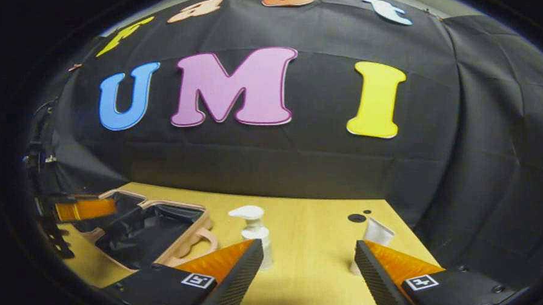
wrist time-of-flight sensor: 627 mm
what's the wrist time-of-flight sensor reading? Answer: the wrist time-of-flight sensor reads 627 mm.
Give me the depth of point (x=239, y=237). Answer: 0.416 meters
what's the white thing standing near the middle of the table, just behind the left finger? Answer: a pump bottle
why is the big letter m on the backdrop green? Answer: it's not green, it's purple
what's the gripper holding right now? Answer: nothing
